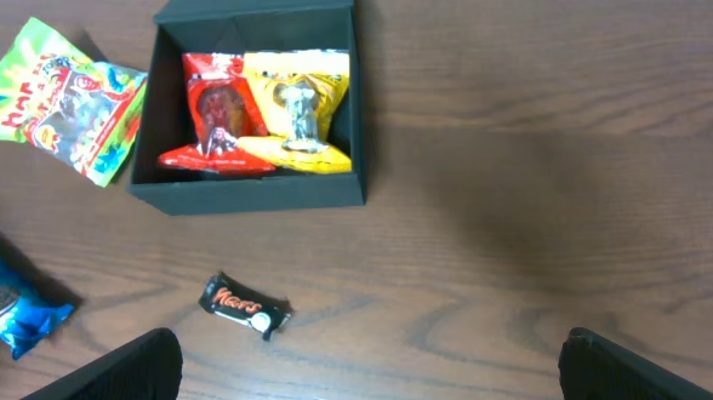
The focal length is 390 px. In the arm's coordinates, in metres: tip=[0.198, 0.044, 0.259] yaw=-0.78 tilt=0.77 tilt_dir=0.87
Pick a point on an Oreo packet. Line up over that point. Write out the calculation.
Oreo packet: at (20, 314)
Spot straight below the gripper: (391, 357)
Error right in the image ≈ -0.327 m
Error up in the image ≈ 0.033 m
Image right, in the arm's axes = (cos(yaw), sin(yaw)) = (cos(-0.78), sin(-0.78)) = (0.711, -0.703)
Image up, in the arm's axes = (-sin(yaw), cos(yaw)) = (0.703, 0.711)
Move = error right × image right + error up × image up = -0.327 × (0.711, -0.703) + 0.033 × (0.703, 0.711) = (-0.209, 0.253) m
New position = tip + move = (0.198, 0.044) + (-0.209, 0.253) = (-0.011, 0.297) m
Length of the move = √((-0.209)² + 0.253²) = 0.328 m
Lined up before the move (within 0.02 m)? 0.328 ≥ 0.02, so no
